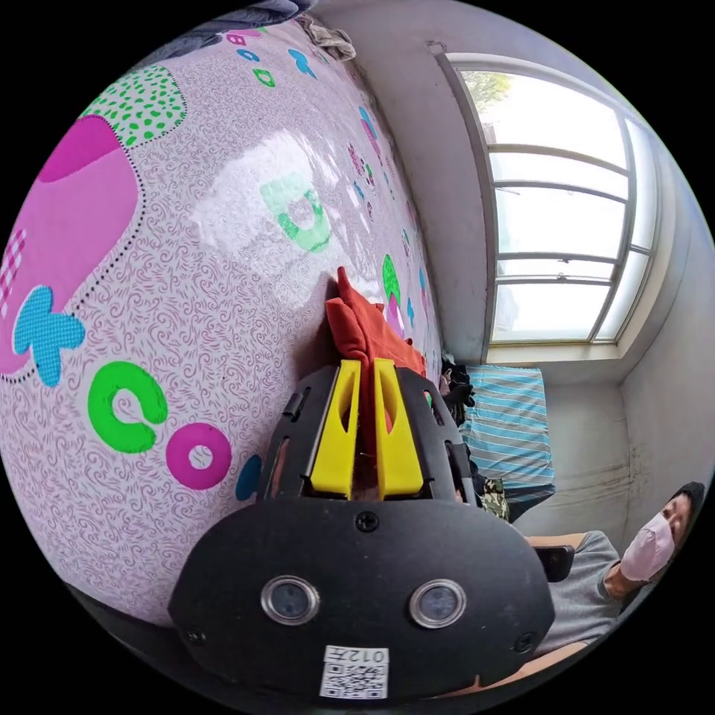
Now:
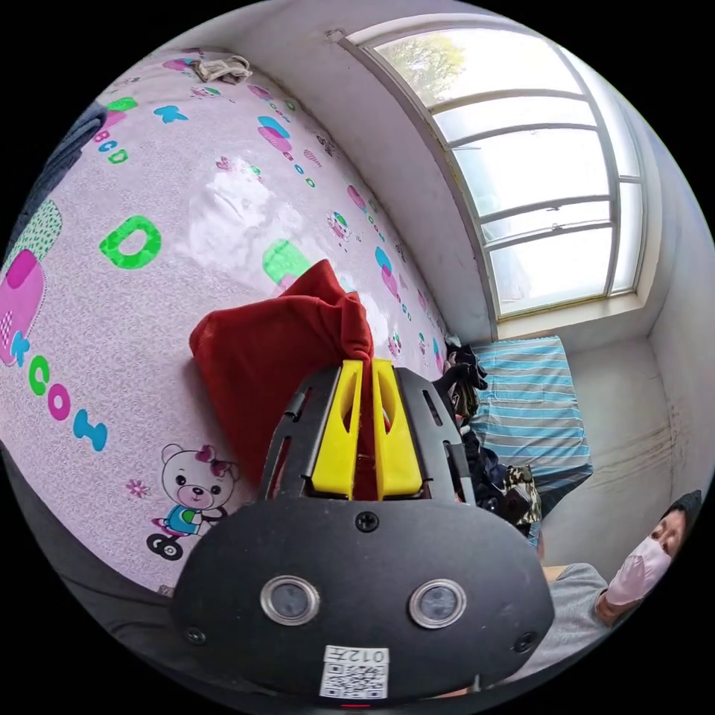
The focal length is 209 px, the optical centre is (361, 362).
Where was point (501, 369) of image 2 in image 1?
[486, 390]
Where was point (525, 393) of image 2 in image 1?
[504, 415]
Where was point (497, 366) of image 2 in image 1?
[483, 387]
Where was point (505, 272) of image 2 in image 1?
[502, 304]
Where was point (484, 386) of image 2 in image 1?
[472, 404]
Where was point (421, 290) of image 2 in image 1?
[435, 309]
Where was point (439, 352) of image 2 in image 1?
[436, 367]
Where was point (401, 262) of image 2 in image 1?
[428, 282]
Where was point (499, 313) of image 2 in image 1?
[491, 339]
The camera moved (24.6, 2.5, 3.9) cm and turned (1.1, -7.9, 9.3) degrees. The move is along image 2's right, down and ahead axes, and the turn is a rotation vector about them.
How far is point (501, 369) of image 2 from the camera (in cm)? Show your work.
In image 1: (486, 390)
Lens distortion: too large to triangulate
Estimated depth ≈ 151.9 cm
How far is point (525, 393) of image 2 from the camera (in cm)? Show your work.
In image 1: (504, 415)
Lens distortion: too large to triangulate
Estimated depth ≈ 130.1 cm
